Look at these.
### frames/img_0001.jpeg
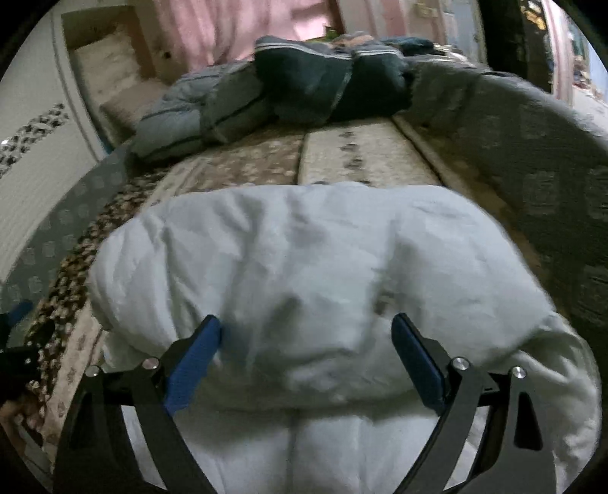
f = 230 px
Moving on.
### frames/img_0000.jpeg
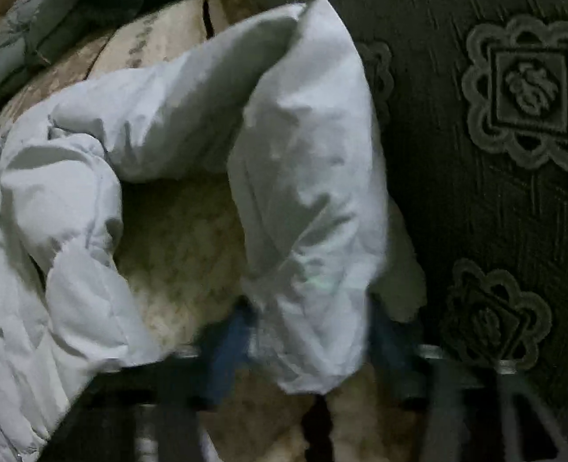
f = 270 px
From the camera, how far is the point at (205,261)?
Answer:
It's 7.6 in away.
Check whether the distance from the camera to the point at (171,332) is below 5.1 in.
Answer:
No.
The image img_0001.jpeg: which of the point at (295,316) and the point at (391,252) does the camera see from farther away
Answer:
Probably the point at (391,252).
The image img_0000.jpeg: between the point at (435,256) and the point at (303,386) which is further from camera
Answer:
The point at (435,256) is the more distant one.
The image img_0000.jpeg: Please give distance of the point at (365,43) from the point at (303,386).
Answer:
Roughly 8.5 in in a straight line.
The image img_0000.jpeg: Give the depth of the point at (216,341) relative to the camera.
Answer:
It's about 3.2 in away.
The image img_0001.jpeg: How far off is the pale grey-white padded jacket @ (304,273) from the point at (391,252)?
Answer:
The distance is about 2.3 in.
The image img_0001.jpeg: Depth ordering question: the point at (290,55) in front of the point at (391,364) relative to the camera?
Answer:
No.
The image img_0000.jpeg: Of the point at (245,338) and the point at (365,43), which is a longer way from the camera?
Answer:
It's the point at (365,43).
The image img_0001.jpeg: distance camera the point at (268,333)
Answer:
I'd estimate 4.7 in.
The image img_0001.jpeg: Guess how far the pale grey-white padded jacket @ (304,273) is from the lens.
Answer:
5.3 in.
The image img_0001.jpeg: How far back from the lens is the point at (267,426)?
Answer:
I'd estimate 5.2 in.
